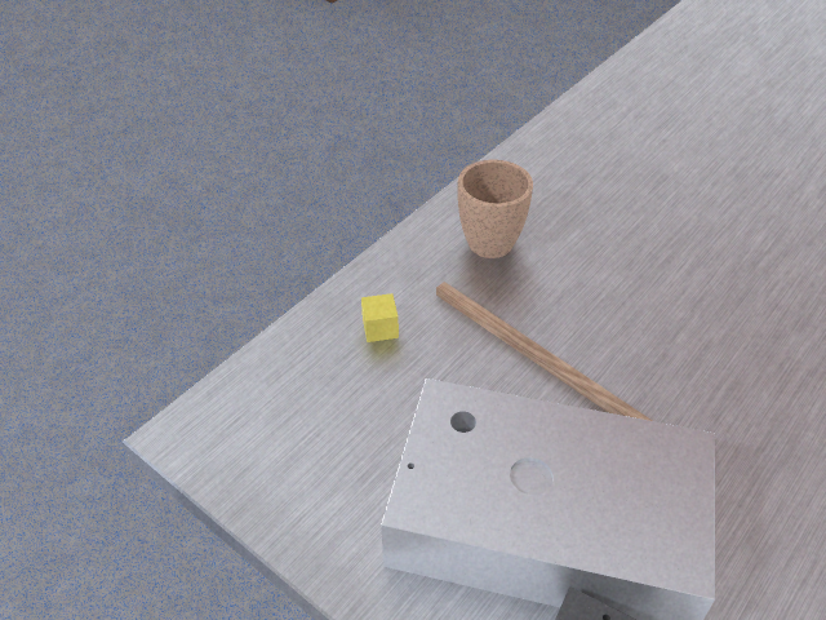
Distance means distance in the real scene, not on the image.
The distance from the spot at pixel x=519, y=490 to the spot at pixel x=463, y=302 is 23 cm.
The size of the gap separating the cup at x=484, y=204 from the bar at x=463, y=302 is 5 cm.
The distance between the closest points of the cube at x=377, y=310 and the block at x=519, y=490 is 10 cm.
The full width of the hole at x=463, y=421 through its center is 2 cm.
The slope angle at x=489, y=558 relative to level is 90 degrees.
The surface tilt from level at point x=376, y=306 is 0 degrees.
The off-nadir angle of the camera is 43 degrees.
